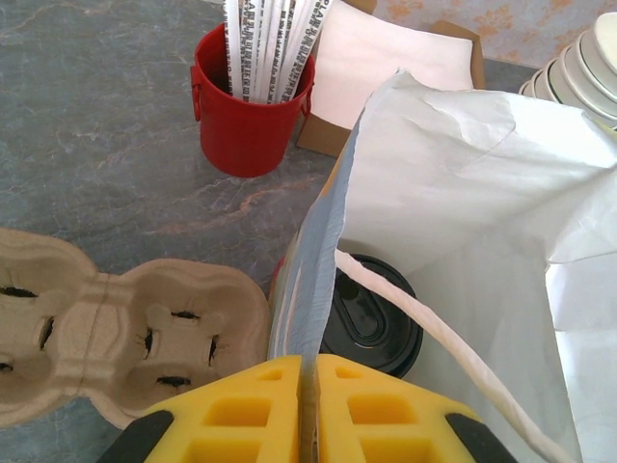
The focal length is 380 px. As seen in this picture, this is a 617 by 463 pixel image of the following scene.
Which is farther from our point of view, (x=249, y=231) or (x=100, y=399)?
(x=249, y=231)

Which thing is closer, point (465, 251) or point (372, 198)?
point (372, 198)

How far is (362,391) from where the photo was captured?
7.1cm

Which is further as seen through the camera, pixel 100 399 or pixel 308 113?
pixel 308 113

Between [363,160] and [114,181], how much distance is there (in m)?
0.270

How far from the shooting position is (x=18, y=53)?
38.5 cm

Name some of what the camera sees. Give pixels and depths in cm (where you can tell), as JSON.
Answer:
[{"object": "twisted paper handle", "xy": [460, 349]}, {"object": "cardboard cup carrier", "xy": [125, 328], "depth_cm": 23.1}]

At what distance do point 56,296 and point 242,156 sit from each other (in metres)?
0.192

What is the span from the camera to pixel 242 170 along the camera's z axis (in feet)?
1.252

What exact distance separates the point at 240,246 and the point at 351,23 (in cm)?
30.8

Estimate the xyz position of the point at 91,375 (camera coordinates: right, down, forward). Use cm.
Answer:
(-12.2, 8.2, 21.5)

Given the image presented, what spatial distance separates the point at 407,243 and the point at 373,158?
0.098 meters

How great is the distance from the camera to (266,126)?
1.064 feet

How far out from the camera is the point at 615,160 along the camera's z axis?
0.157 metres

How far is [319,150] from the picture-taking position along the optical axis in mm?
424

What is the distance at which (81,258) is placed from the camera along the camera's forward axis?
23.3 cm

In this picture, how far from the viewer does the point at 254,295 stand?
0.879 feet

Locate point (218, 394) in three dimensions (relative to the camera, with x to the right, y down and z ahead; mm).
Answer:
(-16, 30, 71)
